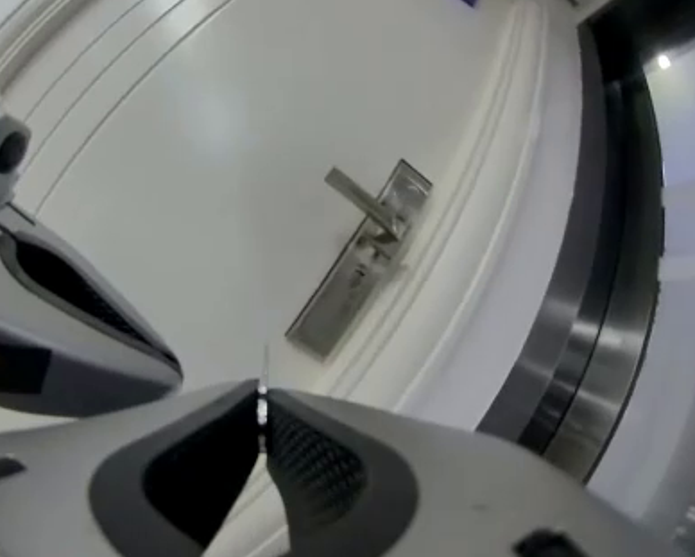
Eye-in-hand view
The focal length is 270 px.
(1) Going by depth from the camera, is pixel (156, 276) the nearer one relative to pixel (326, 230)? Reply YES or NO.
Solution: YES.
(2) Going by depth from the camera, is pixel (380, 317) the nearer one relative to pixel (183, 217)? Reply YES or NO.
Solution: NO.
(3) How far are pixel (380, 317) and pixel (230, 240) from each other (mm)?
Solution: 236 millimetres.
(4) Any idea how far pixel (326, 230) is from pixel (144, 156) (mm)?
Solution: 292 millimetres.
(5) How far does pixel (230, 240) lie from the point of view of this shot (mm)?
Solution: 339 millimetres.
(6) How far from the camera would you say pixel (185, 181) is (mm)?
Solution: 311 millimetres.
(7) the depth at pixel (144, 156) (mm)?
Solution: 286 millimetres.
